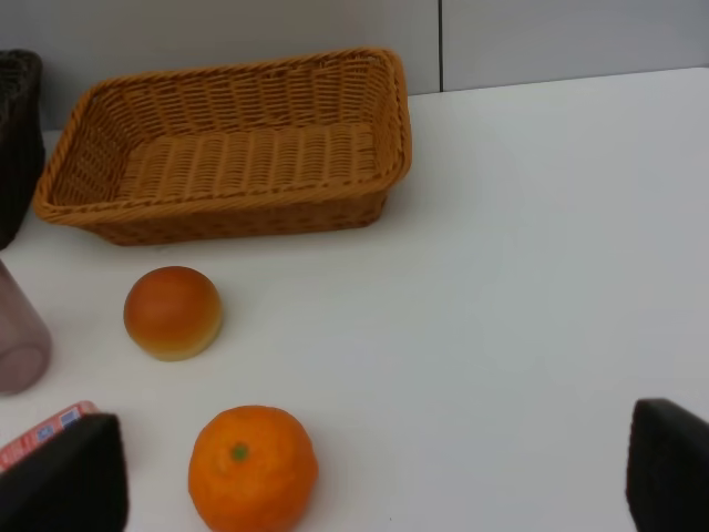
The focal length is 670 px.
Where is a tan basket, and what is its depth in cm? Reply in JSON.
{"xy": [226, 145], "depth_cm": 63.7}
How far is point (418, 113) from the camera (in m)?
0.654
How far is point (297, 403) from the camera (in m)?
0.441
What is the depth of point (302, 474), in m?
0.364
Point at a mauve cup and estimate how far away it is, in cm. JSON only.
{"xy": [17, 337], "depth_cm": 45.3}
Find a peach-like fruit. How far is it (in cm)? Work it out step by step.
Location: (173, 311)
Opposite edges: (139, 347), (208, 278)
Apparent size = √((208 − 139)² + (347 − 278)²) = 98 px
True size ≈ 6.6 cm
Distance = focal length × true size ÷ apparent size = 670 × 6.6 ÷ 98 = 45.1 cm
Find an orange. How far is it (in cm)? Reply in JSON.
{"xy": [252, 468], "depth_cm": 35.7}
